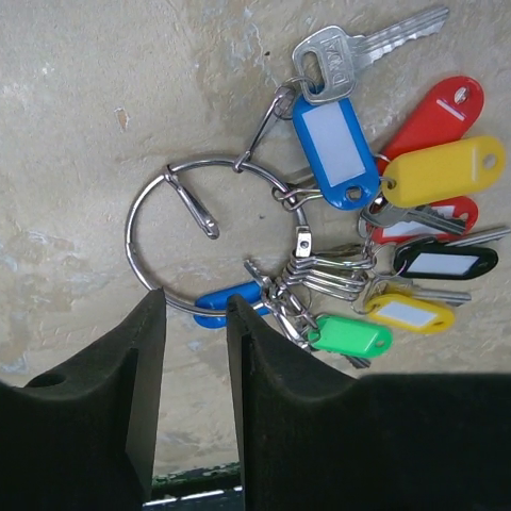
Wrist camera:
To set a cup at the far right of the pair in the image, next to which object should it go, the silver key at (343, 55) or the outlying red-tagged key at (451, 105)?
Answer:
the outlying red-tagged key
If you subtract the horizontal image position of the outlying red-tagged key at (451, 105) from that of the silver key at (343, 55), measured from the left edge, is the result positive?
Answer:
no
